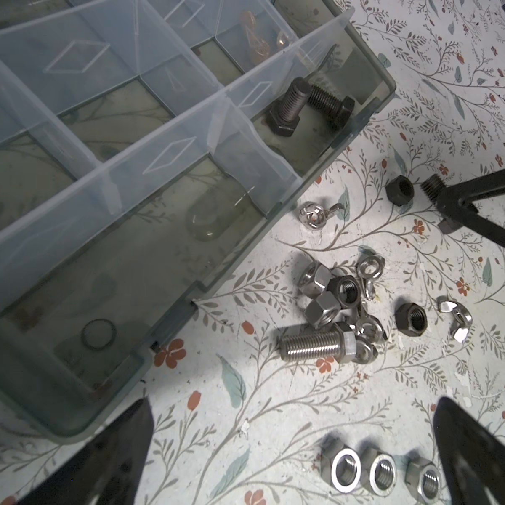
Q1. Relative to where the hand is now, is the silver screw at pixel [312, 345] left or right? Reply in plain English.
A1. With respect to the fingers, the silver screw at pixel [312, 345] is located on the right.

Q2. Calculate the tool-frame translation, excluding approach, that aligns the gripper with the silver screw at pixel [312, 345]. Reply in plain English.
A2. The in-plane displacement from the gripper axis to the silver screw at pixel [312, 345] amounts to 1.3 centimeters to the right and 4.6 centimeters down.

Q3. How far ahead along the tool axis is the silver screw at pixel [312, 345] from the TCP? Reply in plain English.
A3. The silver screw at pixel [312, 345] lies ahead of the gripper tips, along the gripper axis, by 7.7 centimeters.

